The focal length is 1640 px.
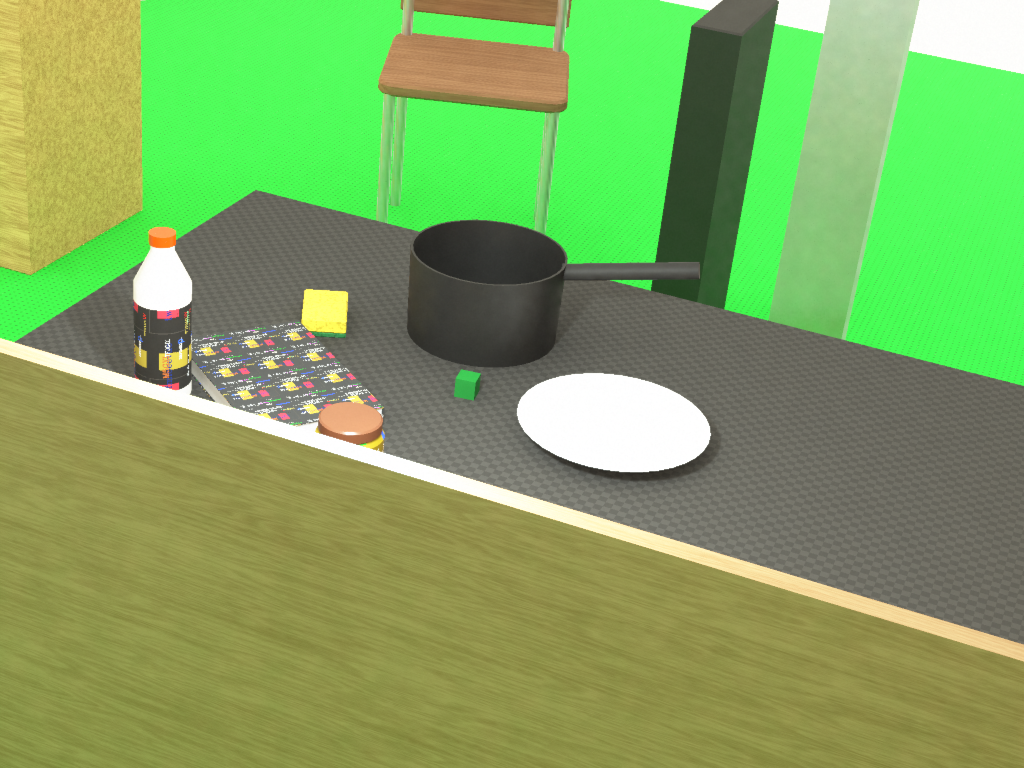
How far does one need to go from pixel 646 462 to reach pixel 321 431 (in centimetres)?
38.6

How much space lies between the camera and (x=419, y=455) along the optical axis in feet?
6.065

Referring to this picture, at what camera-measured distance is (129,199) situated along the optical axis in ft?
13.271

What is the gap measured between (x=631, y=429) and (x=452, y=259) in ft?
1.279

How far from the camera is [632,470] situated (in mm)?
1829

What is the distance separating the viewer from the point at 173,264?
1831mm

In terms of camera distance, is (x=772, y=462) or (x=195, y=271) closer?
(x=772, y=462)

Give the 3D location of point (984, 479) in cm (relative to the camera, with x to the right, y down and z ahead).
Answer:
(55.5, 11.2, 192.6)

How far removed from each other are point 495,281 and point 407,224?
2039mm

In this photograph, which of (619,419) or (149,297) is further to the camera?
(619,419)

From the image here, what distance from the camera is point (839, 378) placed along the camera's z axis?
2117 mm

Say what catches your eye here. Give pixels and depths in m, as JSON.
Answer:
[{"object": "plate", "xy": [613, 422], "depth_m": 1.950}, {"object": "pot", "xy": [496, 310], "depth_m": 2.009}]

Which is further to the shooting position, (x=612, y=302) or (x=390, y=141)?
(x=390, y=141)

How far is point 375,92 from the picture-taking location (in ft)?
16.660

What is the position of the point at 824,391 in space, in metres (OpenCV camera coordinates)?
(0.397, 0.010, 2.081)

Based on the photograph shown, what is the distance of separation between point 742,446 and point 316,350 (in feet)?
1.726

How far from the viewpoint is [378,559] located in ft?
4.284

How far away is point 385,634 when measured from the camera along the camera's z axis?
1.336m
